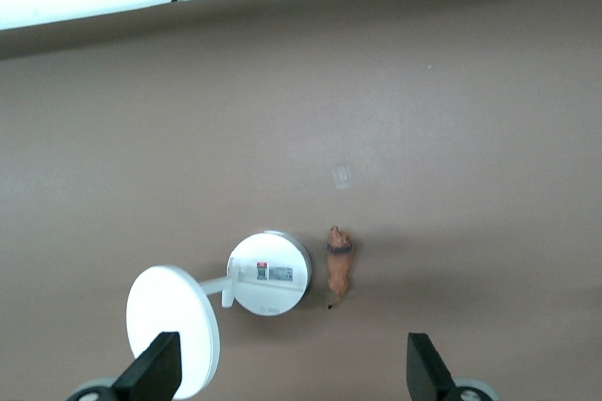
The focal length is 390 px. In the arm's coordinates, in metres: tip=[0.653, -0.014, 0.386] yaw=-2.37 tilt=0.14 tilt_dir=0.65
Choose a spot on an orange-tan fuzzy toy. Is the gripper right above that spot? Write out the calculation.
Orange-tan fuzzy toy: pixel (340, 244)
Spot straight below the gripper: (351, 219)
Gap right in the image ≈ -0.010 m
Gap up in the image ≈ -0.021 m
Image right, in the arm's axes = (cos(yaw), sin(yaw)) = (cos(-2.37), sin(-2.37)) = (-0.717, -0.697)
Image up, in the arm's axes = (-sin(yaw), cos(yaw)) = (0.697, -0.717)
Move = gap right × image right + gap up × image up = -0.010 × (-0.717, -0.697) + (-0.021) × (0.697, -0.717) = (-0.007, 0.022) m
New position = tip + move = (0.653, -0.014) + (-0.007, 0.022) = (0.646, 0.008) m
Distance to move = √((-0.007)² + 0.022²) = 0.023 m
Lined up (within 0.02 m)? 0.023 ≥ 0.02, so no
